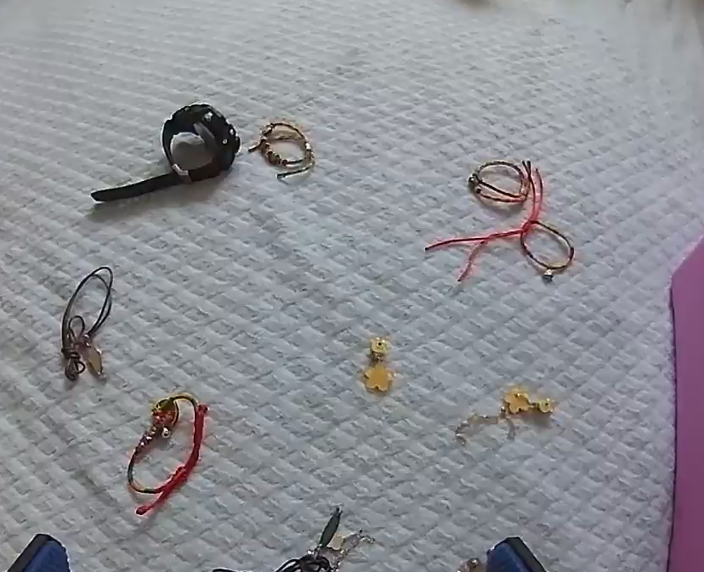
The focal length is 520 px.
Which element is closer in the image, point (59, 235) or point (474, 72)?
point (59, 235)

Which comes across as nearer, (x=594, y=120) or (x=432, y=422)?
(x=432, y=422)

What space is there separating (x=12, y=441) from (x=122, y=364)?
0.356 feet

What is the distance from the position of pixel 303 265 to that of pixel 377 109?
7.79 inches

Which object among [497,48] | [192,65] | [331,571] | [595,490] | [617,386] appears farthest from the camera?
[497,48]

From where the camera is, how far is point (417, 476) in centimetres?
33.7

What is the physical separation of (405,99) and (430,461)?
35.3cm

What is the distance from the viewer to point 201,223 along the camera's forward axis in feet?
1.374

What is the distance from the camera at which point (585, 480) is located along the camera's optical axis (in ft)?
1.136

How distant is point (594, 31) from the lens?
2.086 ft

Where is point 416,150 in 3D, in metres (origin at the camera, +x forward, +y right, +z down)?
(0.476, 0.061, -0.128)

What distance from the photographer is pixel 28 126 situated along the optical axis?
1.548 feet

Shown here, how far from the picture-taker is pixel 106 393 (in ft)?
1.129

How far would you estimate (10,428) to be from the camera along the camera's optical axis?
0.325 metres

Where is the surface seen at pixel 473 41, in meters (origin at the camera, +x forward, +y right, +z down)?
(0.574, 0.152, -0.301)

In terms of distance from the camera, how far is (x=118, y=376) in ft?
1.153

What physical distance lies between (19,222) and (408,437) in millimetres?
391

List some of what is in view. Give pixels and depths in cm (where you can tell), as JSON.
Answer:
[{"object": "dark cord necklace", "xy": [287, 566]}, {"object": "black watch", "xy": [194, 154], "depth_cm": 45.3}, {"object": "red string bracelet", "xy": [168, 455]}, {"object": "pale blue quilted blanket", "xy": [194, 302], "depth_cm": 38.4}]
